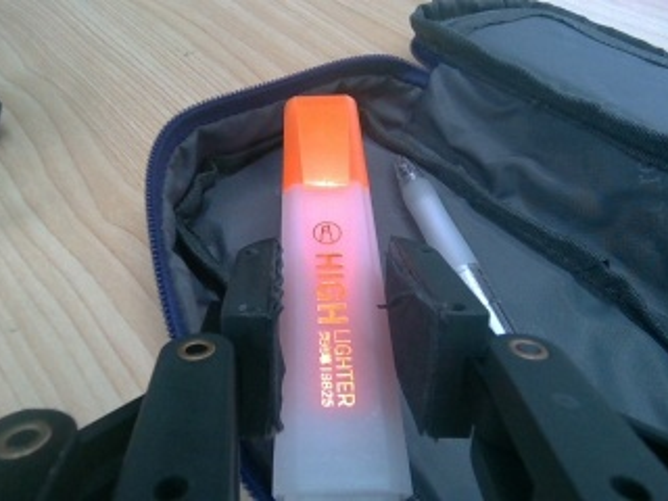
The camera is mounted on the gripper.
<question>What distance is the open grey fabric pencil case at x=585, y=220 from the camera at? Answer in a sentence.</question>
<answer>I'd say 15.9 cm.</answer>
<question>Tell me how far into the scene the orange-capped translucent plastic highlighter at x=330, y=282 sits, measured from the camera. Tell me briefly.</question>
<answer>Approximately 9.3 cm.</answer>
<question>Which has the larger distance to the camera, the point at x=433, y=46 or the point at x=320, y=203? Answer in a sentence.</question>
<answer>My answer is the point at x=433, y=46.</answer>
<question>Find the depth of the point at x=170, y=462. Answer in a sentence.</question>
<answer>The point at x=170, y=462 sits about 4.9 cm away.</answer>
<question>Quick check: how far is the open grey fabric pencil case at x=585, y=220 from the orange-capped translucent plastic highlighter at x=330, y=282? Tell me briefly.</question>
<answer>About 10.8 cm, straight-line.</answer>
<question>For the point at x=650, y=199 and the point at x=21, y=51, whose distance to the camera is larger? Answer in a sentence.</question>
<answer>The point at x=21, y=51 is further away.</answer>
